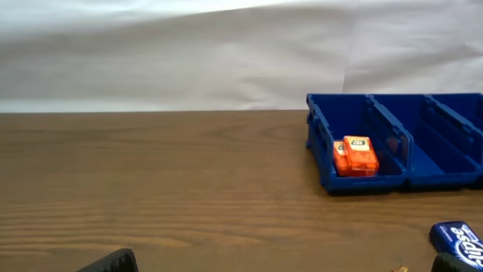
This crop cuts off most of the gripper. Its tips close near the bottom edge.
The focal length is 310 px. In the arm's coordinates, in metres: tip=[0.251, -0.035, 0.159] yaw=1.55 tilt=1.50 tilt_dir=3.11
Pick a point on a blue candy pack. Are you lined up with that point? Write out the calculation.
Blue candy pack: pixel (454, 238)
Where the gripper would land, going straight down: below the picture
Error right in the picture ~ 0.174 m
Error up in the picture ~ 0.165 m
Picture right, in the arm's axes = (cos(yaw), sin(yaw)) = (cos(1.55), sin(1.55)) = (0.021, 1.000)
Picture up, in the arm's axes = (-sin(yaw), cos(yaw)) = (-1.000, 0.021)
Move = error right * picture right + error up * picture up = 0.174 * (0.021, 1.000) + 0.165 * (-1.000, 0.021) = (-0.161, 0.177) m
Goal = tip + move = (0.251, -0.035) + (-0.161, 0.177) = (0.090, 0.142) m
Length of the move = sqrt((-0.161)**2 + 0.177**2) = 0.239 m
Lined up (within 0.02 m)? 0.239 >= 0.02, so no
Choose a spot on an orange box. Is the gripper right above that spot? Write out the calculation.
Orange box: pixel (362, 160)
Where the gripper would land, going straight down: below the picture
Error right in the picture ~ 0.095 m
Error up in the picture ~ 0.269 m
Picture right, in the arm's axes = (cos(yaw), sin(yaw)) = (cos(1.55), sin(1.55)) = (0.021, 1.000)
Picture up, in the arm's axes = (-sin(yaw), cos(yaw)) = (-1.000, 0.021)
Move = error right * picture right + error up * picture up = 0.095 * (0.021, 1.000) + 0.269 * (-1.000, 0.021) = (-0.267, 0.101) m
Goal = tip + move = (0.251, -0.035) + (-0.267, 0.101) = (-0.016, 0.066) m
Length of the move = sqrt((-0.267)**2 + 0.101**2) = 0.285 m
Lined up (within 0.02 m)? 0.285 >= 0.02, so no
